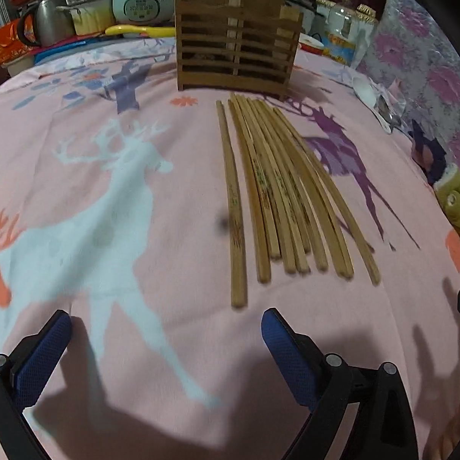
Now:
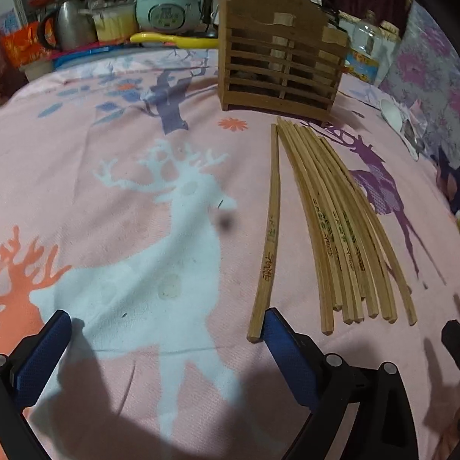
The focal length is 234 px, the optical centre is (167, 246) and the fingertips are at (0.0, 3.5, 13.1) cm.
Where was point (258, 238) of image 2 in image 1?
[191, 193]
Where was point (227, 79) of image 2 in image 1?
[180, 61]
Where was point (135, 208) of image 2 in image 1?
[83, 176]
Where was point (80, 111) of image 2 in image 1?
[49, 101]
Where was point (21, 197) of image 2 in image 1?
out of view
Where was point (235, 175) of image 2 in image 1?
[176, 143]
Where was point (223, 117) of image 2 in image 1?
[176, 96]
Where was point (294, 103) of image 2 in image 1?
[248, 79]
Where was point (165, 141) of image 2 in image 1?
[116, 120]
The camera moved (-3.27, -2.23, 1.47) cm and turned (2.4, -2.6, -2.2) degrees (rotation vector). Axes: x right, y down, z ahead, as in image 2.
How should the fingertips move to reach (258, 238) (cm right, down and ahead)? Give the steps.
Match in image 1: (191, 193)
Lens distortion: too large to triangulate
Depth: about 13.7 cm
Right of the camera: about 5.6 cm
Down from the camera: about -0.5 cm
Offset = (right, down, depth) - fingertips = (5.6, -0.5, 13.7) - (0.0, 3.5, 13.1) = (5.6, -4.0, 0.6) cm
Between the fingers? no
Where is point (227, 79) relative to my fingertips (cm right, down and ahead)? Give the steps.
Match in image 1: (180, 61)
Lens distortion: too large to triangulate
Depth: about 19.9 cm
Right of the camera: about 6.5 cm
Down from the camera: about -17.9 cm
Offset = (right, down, depth) - fingertips = (6.5, -17.9, 19.9) - (0.0, 3.5, 13.1) = (6.5, -21.4, 6.8) cm
Between the fingers? no
